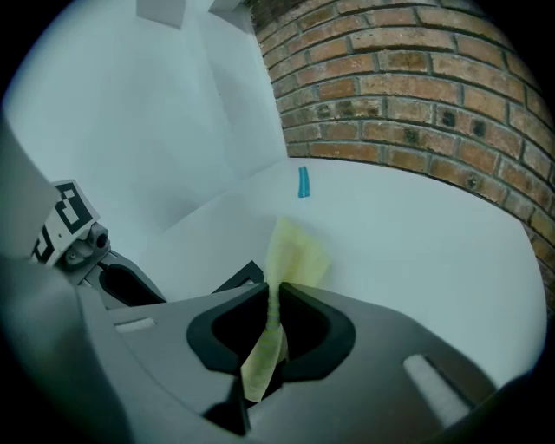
1. How far off is the cloth at pixel (x=293, y=251) from whoever took this picture in centimeters? Round it. Just the number.
12
2. What's the as-the-crow-flies distance from the cloth at pixel (x=293, y=251) to pixel (x=169, y=162) in centimeters? Round it. Just the number.
40
3. Which object, pixel (x=281, y=194) or pixel (x=179, y=186), has more distance to the camera?
pixel (x=179, y=186)
4. Which one's further back, pixel (x=258, y=113) or pixel (x=174, y=297)?
pixel (x=258, y=113)
5. Determine the distance from pixel (x=174, y=297) to pixel (x=258, y=113). [centimeters] Round it. Just the number.
54
6. Of pixel (x=314, y=134) and pixel (x=169, y=162), which sits deeper in the scene?
pixel (x=314, y=134)
